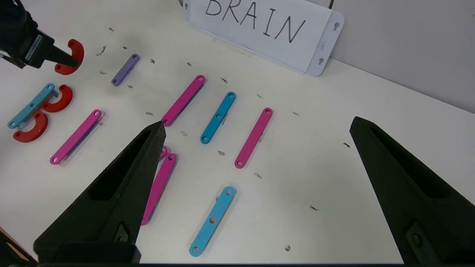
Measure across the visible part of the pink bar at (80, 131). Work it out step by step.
Physical size ≈ 13.1 cm
Endpoints: (52, 164), (100, 110)
Apparent size = √((100 - 52)² + (164 - 110)²) = 72 px
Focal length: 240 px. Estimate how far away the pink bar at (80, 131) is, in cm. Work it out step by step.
Depth = focal length × physical size / apparent size = 240 × 13.1 / 72 = 43.7 cm
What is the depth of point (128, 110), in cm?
48.8
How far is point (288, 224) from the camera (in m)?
0.383
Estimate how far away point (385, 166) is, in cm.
10.4
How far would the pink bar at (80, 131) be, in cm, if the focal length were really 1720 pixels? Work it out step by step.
Depth = focal length × physical size / apparent size = 1720 × 13.1 / 72 = 312.9 cm
